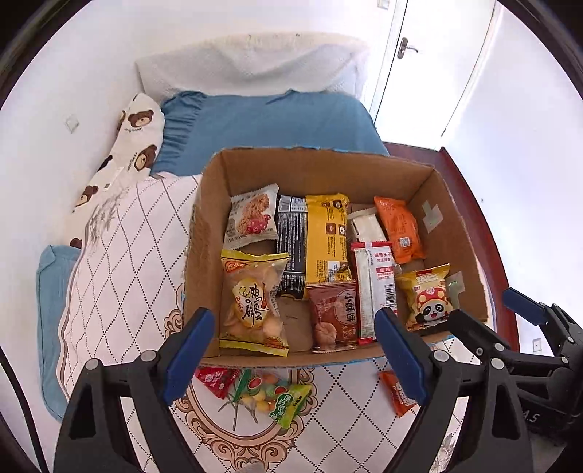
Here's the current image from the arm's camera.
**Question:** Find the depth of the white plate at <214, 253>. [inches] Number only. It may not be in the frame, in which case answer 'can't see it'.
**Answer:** can't see it

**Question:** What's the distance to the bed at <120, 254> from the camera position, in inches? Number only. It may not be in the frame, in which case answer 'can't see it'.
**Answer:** 12.1

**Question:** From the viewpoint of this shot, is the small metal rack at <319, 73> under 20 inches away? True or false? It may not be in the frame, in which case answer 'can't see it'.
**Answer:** can't see it

